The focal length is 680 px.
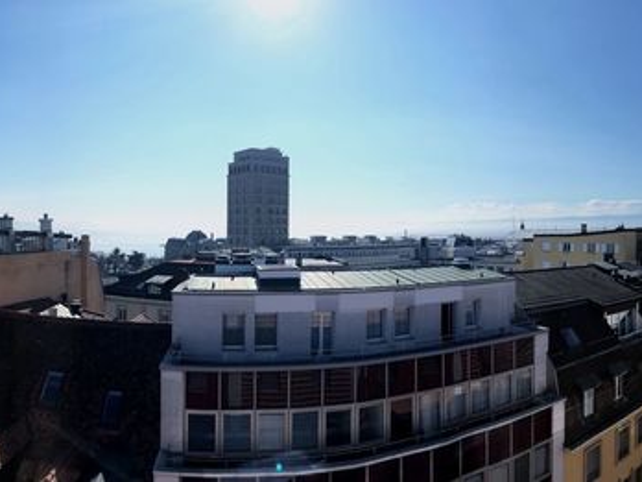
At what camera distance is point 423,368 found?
23.6 metres

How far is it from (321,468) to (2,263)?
59.8 ft

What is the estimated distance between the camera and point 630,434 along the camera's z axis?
111ft

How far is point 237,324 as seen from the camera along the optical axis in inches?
854

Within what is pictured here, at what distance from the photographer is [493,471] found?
25.8 metres

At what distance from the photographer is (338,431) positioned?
21.9 meters

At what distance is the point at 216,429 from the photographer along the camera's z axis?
20579 millimetres

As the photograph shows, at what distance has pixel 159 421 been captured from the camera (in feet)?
74.1

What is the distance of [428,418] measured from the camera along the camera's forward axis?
24.0 metres

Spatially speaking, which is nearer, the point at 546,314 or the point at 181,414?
the point at 181,414

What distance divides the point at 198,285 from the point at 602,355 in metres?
19.7

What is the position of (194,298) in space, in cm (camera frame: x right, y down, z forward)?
(-403, 182, 2129)

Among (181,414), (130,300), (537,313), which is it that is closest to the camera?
(181,414)

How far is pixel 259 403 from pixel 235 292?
3.50 metres

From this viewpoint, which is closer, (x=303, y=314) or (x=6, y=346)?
(x=303, y=314)

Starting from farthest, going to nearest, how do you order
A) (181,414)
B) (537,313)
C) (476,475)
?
(537,313) > (476,475) > (181,414)

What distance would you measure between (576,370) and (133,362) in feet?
61.4

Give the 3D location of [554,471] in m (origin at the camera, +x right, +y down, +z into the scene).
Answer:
(9.04, 9.13, 28.74)

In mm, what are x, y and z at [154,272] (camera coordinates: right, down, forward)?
(-15862, 2995, 63099)

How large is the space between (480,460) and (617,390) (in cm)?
1098

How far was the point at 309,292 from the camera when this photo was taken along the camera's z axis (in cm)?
2211

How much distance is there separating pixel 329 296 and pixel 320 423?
13.2 ft

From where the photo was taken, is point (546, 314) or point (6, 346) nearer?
point (6, 346)
